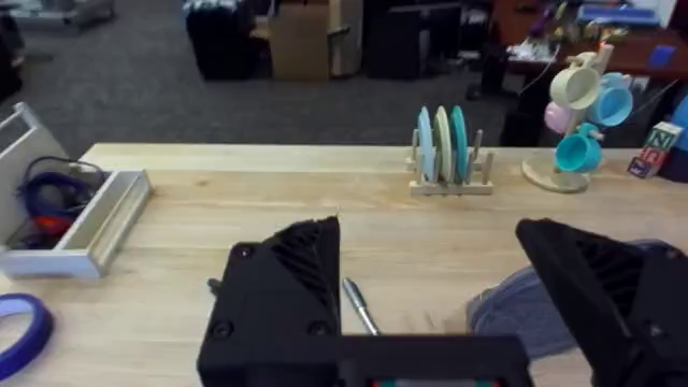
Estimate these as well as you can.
Q: Point x=23, y=311 closer than 27 centimetres to the lens? Return a boolean.
A: false
Q: So how far away from us is point x=370, y=55 in this picture? Measure in cm. Round it.
A: It's 317 centimetres away.
Q: What's the distance from my viewpoint to point x=488, y=302? Measure in cm. Round it.
A: Roughly 38 centimetres.
Q: Give an estimate of the distance between point x=370, y=55 and point x=104, y=231. Measure in cm. Round it.
A: approx 296 centimetres
Q: What's the range from the camera to point x=340, y=118? Measure in cm. Round it.
A: 273 centimetres from the camera.
Q: Report the depth value at point x=165, y=349. Measure in cm. Round it.
A: 41 centimetres or so.
